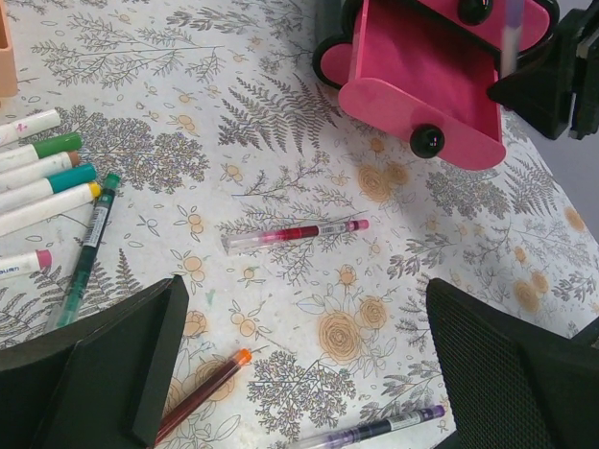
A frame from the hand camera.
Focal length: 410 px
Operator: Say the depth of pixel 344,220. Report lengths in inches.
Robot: 15.2
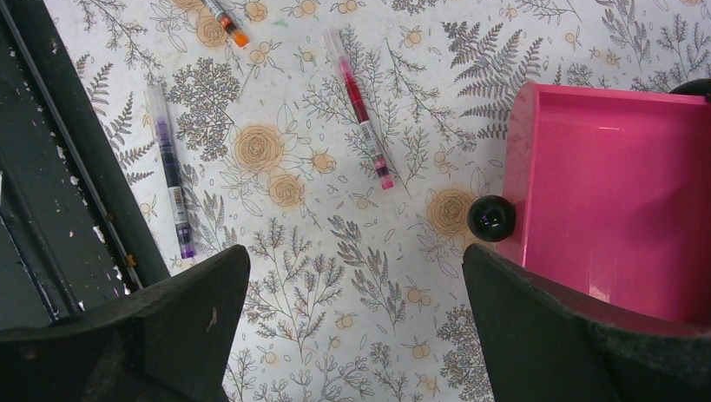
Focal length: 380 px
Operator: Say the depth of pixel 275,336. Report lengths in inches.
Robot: 12.1
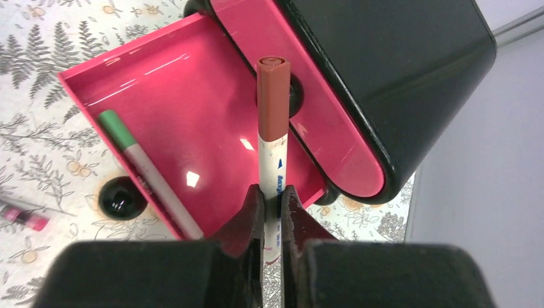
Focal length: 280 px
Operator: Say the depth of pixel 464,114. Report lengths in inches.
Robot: 19.4
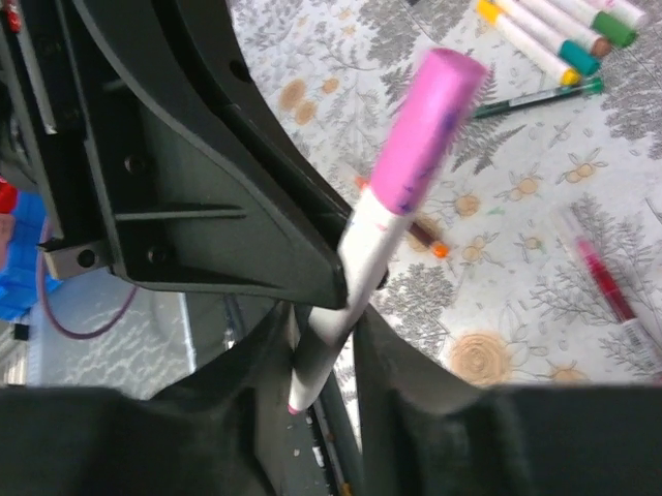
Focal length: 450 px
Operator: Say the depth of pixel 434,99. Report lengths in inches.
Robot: 3.1
